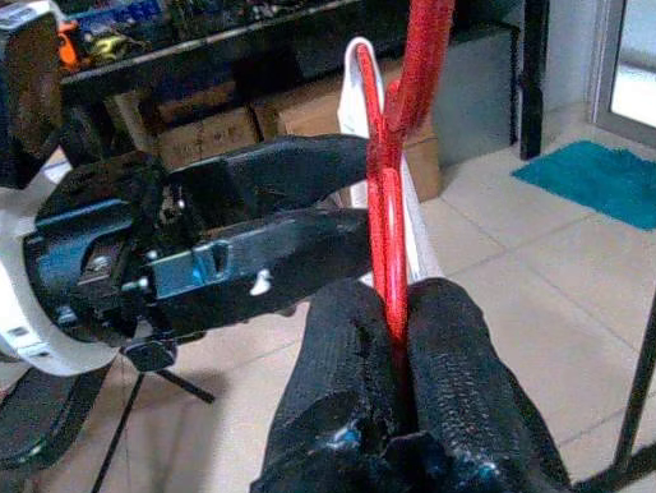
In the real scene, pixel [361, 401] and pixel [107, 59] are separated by one thousand two hundred eighty-five millimetres, point to point.
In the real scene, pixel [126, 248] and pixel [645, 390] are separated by eight hundred eighteen millimetres, point to point.
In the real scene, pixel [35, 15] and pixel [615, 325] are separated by one thousand one hundred forty-seven millimetres, point to point.
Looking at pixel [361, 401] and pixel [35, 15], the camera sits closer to pixel [361, 401].
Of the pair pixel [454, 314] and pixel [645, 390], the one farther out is pixel [645, 390].
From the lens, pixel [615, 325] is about one thousand thirty-eight millimetres away.
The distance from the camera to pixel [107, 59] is one thousand one hundred seventy-one millimetres.
